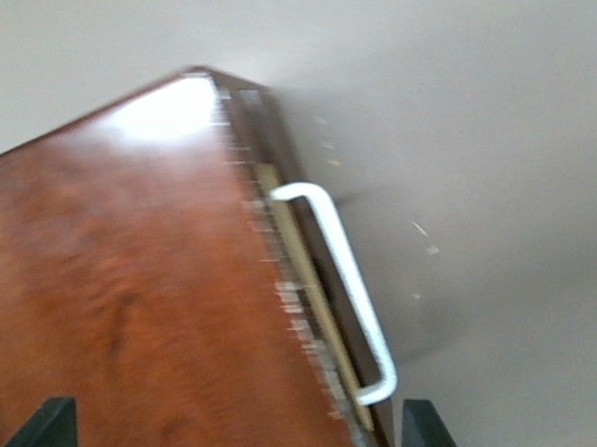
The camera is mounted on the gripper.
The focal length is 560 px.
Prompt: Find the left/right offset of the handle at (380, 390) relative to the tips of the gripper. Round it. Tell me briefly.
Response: Measured left/right from the fingertips, the handle at (380, 390) sits 3 inches right.

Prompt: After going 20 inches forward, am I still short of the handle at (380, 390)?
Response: no

